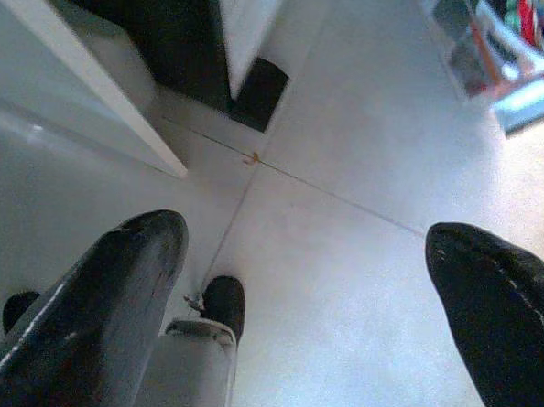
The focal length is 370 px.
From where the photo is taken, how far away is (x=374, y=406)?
62.3cm

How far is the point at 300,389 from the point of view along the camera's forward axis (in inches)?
24.38

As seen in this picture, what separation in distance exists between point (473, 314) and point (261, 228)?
56.6cm

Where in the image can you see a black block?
[257, 91]

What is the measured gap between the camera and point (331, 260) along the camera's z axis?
0.643 m

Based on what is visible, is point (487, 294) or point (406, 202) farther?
point (406, 202)

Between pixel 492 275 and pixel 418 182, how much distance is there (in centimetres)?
63.7

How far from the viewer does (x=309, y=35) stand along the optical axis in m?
0.695

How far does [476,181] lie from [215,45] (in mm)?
526

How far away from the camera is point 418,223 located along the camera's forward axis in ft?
2.166

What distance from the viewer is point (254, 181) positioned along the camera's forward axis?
25.69 inches

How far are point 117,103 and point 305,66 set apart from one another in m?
0.441

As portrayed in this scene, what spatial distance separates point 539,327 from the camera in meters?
0.062

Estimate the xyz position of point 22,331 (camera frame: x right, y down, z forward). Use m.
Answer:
(-0.039, 0.020, 0.059)

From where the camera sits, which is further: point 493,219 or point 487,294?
point 493,219

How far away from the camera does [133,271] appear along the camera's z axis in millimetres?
71

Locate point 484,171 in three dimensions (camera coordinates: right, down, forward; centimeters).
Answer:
(39.1, -5.9, 67.9)
